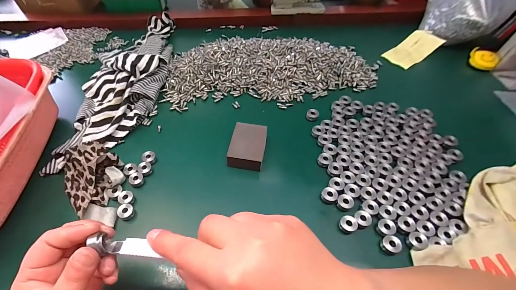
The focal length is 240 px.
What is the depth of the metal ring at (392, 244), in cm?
27.8
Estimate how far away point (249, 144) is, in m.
0.351
